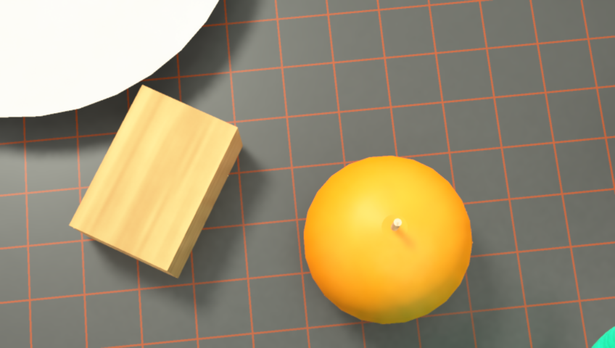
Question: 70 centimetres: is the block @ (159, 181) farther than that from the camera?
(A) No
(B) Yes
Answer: A

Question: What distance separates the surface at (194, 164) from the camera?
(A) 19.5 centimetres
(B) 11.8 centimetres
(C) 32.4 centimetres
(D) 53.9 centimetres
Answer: C

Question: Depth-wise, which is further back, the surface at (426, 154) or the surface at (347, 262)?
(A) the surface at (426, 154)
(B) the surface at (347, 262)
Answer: A

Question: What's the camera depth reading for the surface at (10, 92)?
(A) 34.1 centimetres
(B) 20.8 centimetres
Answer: A

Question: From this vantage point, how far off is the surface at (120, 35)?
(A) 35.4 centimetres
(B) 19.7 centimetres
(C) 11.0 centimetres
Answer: A

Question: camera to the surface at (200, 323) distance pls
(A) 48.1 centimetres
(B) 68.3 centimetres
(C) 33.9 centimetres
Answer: C

